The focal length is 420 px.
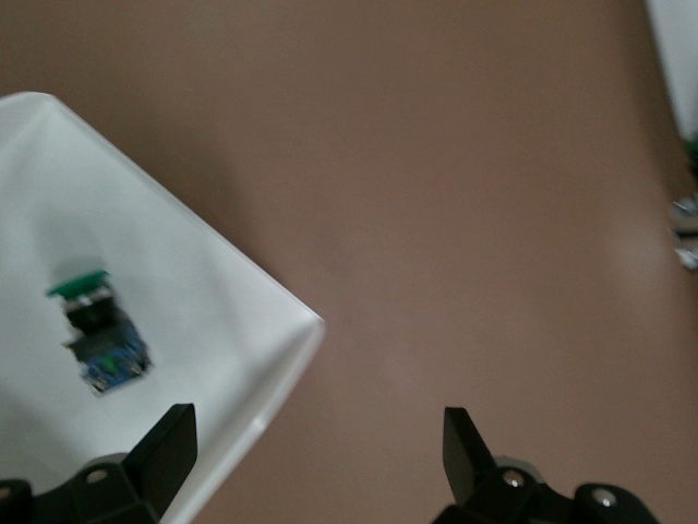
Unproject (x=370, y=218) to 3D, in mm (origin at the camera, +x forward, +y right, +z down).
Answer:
(398, 17, -42)

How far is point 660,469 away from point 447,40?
0.514 metres

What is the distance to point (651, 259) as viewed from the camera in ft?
1.474

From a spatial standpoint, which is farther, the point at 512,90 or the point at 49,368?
the point at 512,90

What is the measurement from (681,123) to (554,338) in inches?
11.01

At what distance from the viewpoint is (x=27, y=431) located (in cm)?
33.7

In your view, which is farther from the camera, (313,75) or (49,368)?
(313,75)

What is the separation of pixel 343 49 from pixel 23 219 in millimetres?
302

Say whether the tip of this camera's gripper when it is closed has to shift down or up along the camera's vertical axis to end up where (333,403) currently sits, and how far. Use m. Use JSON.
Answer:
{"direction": "down", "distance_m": 0.071}

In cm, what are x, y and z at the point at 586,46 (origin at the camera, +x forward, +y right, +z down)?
(43.4, 24.3, -22.6)

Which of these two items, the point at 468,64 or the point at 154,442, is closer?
the point at 154,442

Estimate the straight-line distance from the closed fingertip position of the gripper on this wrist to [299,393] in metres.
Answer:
0.238

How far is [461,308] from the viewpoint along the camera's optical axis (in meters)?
0.416

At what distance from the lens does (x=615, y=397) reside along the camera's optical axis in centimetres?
44.8

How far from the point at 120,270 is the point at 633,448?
0.541 m

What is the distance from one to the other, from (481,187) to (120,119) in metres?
0.336

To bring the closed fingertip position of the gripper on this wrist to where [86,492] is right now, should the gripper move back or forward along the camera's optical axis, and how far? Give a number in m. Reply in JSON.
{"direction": "back", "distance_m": 0.064}

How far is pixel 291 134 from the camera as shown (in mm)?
384

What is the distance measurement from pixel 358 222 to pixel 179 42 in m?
0.224

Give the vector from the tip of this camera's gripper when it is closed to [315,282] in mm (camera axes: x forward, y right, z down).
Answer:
(225, -22, -43)

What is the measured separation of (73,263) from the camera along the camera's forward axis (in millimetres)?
330

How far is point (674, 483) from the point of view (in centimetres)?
46.7

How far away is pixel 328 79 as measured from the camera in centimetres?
39.0

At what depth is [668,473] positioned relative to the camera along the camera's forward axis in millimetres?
465

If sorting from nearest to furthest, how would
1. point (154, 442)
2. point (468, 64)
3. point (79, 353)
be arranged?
point (154, 442) < point (79, 353) < point (468, 64)

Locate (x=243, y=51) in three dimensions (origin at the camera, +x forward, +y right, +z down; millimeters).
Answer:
(377, -97, -191)

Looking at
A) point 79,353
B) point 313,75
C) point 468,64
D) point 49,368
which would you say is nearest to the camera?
point 79,353
